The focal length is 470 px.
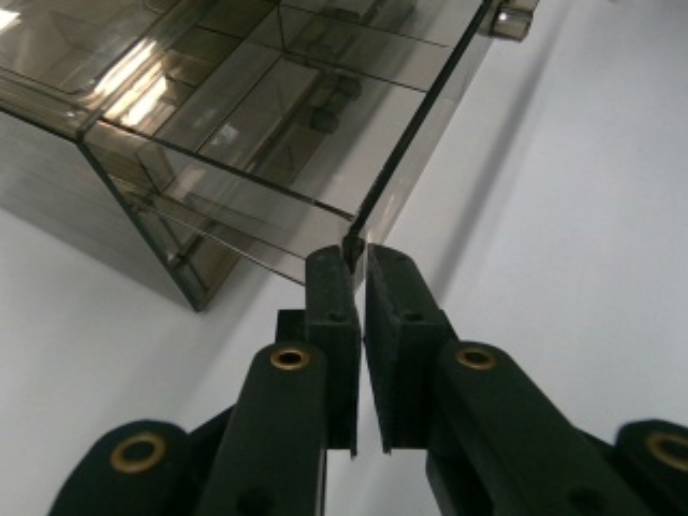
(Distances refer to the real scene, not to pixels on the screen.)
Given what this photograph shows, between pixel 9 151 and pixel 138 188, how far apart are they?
1.92 inches

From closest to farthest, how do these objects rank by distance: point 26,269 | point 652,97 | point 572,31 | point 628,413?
point 628,413 → point 26,269 → point 652,97 → point 572,31

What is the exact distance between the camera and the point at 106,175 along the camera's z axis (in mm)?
115

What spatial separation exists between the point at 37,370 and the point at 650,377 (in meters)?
0.24

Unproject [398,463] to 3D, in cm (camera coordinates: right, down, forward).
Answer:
(1.9, 7.2, 16.6)

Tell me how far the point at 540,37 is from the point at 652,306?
6.63 inches

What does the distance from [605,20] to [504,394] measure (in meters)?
0.30

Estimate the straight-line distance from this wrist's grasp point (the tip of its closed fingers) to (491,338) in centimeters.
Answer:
9.7

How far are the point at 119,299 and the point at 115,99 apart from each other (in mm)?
110

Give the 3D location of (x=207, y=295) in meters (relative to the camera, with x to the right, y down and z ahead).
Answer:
(-0.057, 0.016, 0.191)

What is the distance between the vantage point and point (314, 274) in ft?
0.31

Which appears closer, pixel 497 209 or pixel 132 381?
pixel 132 381

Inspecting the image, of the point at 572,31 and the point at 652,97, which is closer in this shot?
the point at 652,97

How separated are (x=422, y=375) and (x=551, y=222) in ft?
0.53

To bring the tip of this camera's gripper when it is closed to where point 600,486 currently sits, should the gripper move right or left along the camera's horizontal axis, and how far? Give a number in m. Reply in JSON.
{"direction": "right", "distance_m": 0.025}

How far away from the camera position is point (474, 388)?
0.215 feet

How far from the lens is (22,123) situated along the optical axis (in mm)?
109

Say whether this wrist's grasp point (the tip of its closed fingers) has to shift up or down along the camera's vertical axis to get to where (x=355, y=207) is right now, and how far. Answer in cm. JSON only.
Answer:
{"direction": "up", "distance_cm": 3.1}

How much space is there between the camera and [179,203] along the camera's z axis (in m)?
0.14

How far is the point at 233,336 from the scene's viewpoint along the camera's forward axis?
0.19 metres

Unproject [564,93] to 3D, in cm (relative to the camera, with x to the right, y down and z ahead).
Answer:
(11.6, -8.7, 25.5)

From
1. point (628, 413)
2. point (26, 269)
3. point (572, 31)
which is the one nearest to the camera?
point (628, 413)

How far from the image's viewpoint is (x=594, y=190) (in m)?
0.22

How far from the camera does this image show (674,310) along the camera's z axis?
0.19m

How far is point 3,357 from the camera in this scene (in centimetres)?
18.2

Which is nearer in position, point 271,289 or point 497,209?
point 271,289

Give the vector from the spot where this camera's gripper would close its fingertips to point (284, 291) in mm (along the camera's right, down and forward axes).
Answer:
(-26, 7, 84)
